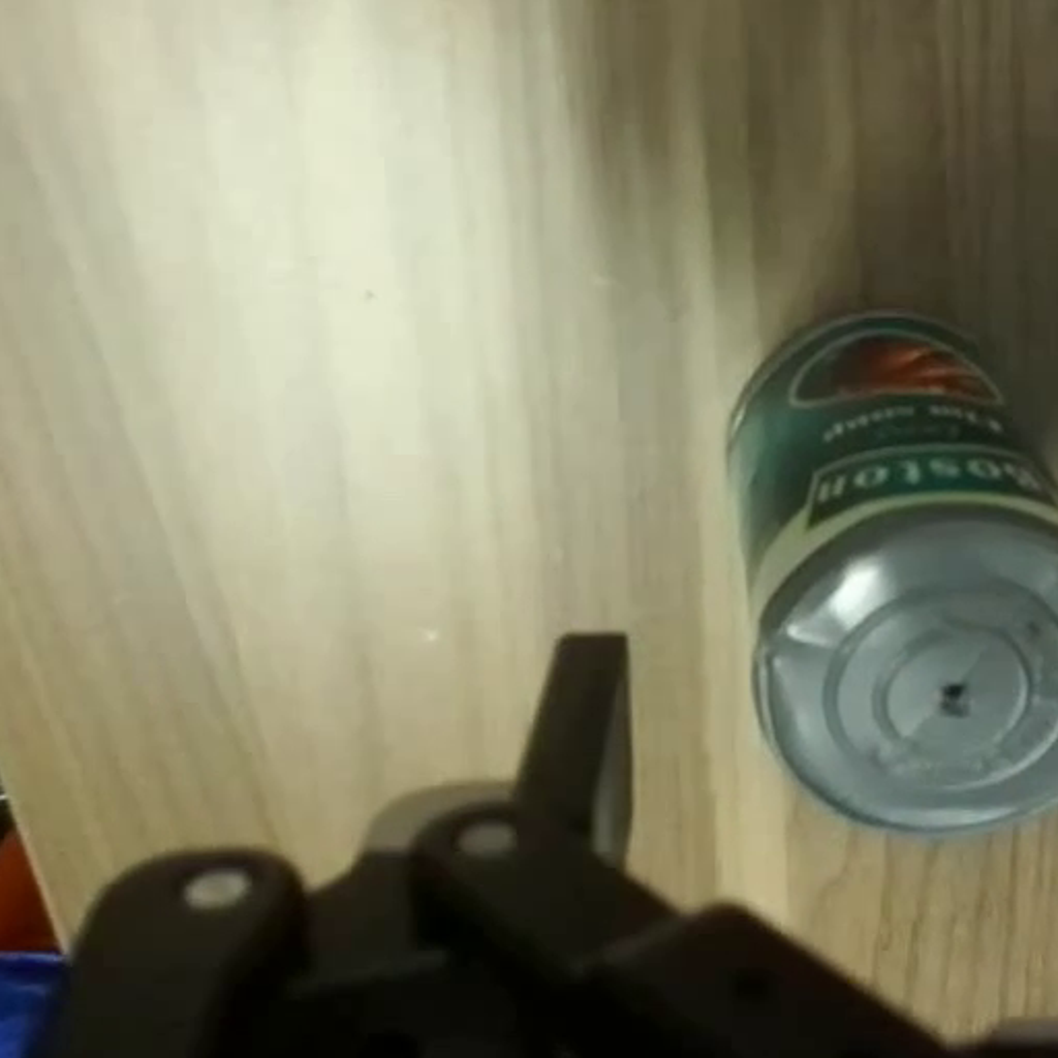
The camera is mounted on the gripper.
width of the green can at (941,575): 41 mm
